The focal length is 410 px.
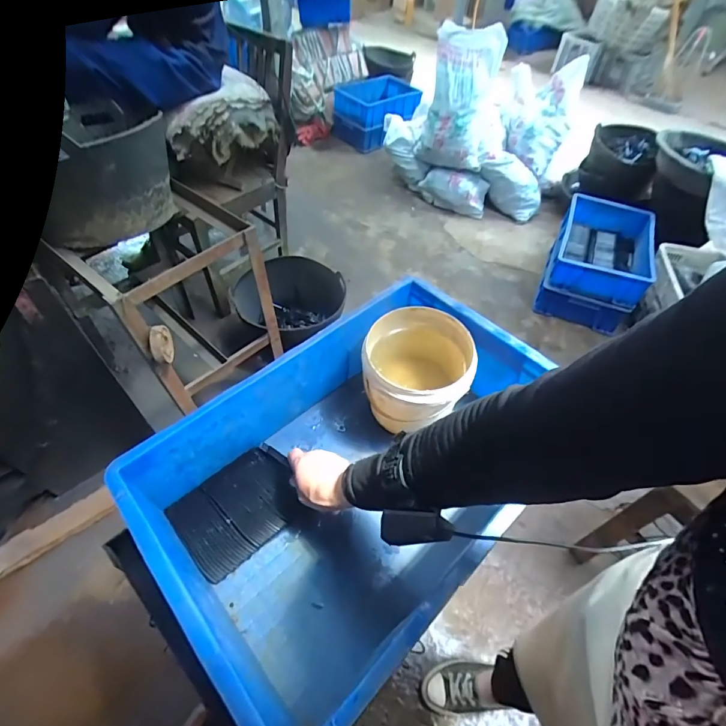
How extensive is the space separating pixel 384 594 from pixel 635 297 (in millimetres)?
1689

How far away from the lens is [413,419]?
0.591m

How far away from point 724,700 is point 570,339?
1.719m

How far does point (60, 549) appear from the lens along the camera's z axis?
1.102 m

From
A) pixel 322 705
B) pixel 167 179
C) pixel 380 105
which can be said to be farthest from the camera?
pixel 380 105

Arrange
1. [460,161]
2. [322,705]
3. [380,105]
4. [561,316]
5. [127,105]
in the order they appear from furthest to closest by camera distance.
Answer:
[380,105]
[460,161]
[561,316]
[127,105]
[322,705]

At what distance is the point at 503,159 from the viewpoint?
2.277 meters

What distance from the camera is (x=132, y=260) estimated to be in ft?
5.890

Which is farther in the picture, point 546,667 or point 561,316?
point 561,316

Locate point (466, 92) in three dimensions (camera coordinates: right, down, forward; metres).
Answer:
(0.579, -1.514, 2.280)

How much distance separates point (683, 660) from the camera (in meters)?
0.181

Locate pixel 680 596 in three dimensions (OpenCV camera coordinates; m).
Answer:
(0.155, 0.114, 0.199)

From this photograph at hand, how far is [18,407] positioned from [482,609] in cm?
123.0

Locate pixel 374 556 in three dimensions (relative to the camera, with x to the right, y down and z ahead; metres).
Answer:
(0.015, 0.259, 0.545)

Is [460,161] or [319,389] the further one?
[460,161]

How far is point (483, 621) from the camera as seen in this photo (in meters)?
1.042

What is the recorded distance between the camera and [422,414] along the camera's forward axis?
57.5cm

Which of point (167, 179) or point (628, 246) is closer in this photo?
point (167, 179)

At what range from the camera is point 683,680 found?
17.9cm

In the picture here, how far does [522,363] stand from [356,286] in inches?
57.53

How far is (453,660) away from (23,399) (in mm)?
1180

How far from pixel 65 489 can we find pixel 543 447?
1.362 meters

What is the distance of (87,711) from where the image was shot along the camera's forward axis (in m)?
0.910
